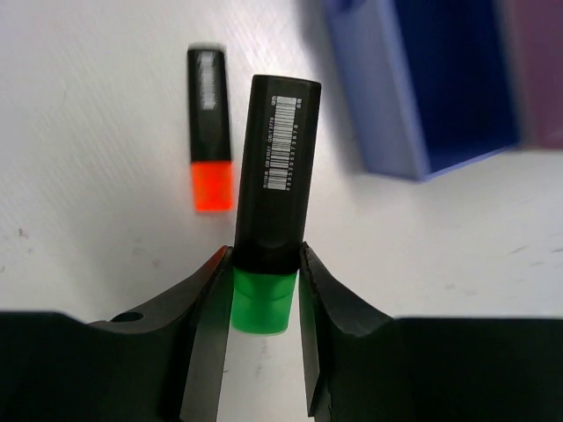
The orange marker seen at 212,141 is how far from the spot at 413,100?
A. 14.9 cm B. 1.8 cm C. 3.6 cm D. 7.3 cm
A. 14.9 cm
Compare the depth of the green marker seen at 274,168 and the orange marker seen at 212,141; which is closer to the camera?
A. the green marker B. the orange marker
A. the green marker
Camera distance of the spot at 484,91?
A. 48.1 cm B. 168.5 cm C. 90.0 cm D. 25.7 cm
D. 25.7 cm
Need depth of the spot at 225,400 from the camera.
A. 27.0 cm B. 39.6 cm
A. 27.0 cm
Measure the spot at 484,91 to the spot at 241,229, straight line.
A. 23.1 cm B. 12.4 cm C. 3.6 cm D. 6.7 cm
A. 23.1 cm
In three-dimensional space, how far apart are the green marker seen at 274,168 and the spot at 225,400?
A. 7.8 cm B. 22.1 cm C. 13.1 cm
B. 22.1 cm
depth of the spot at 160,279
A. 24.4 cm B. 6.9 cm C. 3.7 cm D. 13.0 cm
A. 24.4 cm
